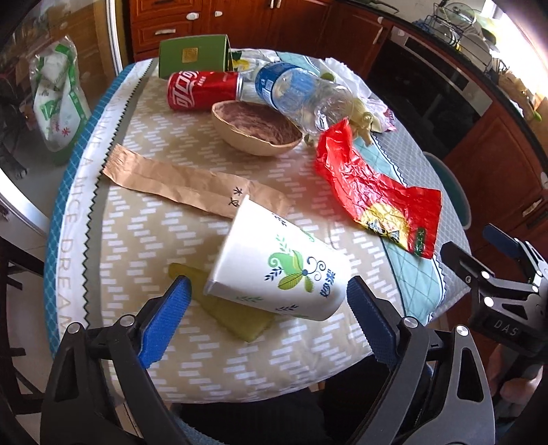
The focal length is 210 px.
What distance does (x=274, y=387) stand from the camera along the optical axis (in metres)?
0.13

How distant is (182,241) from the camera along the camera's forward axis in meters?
0.17

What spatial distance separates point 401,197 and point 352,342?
174 millimetres

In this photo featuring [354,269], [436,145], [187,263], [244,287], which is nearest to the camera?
[244,287]

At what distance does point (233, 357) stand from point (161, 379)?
62mm

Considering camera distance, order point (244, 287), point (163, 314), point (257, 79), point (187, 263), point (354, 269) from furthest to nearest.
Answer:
point (257, 79), point (354, 269), point (187, 263), point (244, 287), point (163, 314)

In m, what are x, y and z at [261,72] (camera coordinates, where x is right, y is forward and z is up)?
(-0.008, 0.214, 0.187)

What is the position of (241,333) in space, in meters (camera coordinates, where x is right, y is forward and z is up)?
(-0.019, 0.138, -0.081)

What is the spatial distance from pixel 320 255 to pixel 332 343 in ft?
0.28

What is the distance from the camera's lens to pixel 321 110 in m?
0.19

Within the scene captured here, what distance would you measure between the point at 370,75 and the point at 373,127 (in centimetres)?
94.4

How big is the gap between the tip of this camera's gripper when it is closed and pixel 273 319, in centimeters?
4.4

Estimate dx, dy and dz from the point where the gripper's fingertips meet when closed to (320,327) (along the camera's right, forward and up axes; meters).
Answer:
(0.043, 0.023, -0.051)

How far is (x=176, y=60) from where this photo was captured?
20.7cm

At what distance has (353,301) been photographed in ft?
0.34

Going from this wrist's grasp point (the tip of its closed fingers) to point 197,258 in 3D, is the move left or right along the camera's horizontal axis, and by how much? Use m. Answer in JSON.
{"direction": "left", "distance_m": 0.057}

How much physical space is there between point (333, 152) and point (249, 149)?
0.08 metres

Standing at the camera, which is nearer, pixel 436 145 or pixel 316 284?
pixel 316 284

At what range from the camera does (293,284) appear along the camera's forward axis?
11.2cm

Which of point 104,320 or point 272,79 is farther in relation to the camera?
point 272,79

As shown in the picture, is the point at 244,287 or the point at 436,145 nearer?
the point at 244,287

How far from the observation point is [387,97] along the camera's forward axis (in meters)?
0.77

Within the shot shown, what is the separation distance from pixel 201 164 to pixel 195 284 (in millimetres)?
124

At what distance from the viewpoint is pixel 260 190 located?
186 mm

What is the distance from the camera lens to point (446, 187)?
456 millimetres

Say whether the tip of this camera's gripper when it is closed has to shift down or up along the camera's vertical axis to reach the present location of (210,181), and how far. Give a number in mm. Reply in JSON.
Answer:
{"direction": "up", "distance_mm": 72}

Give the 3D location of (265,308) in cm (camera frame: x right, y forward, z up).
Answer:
(-0.1, 12.0, -5.2)
